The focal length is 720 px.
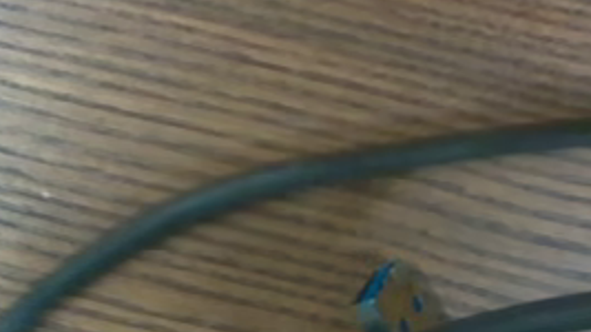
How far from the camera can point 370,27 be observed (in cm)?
11.1

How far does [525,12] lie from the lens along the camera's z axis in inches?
4.40

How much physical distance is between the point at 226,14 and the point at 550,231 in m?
0.06

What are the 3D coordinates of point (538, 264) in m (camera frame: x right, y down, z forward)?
(0.035, 0.015, 0.115)

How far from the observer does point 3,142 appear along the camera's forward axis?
0.11 meters

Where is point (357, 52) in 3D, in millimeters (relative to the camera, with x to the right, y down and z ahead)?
(8, -16, 111)

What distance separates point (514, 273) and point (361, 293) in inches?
0.87

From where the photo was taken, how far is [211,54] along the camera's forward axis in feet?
0.36

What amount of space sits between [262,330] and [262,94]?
0.04 meters

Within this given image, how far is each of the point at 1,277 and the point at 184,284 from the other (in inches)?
1.19

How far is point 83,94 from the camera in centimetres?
10.8

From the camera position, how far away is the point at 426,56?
0.11 meters

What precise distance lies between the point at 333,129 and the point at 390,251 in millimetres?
20

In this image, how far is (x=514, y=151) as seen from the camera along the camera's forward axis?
11.3 cm

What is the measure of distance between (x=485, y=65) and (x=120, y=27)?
0.05m

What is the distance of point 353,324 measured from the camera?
0.373 feet

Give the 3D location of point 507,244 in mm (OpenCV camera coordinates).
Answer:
(30, 12, 114)

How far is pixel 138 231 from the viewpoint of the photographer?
11.0 centimetres
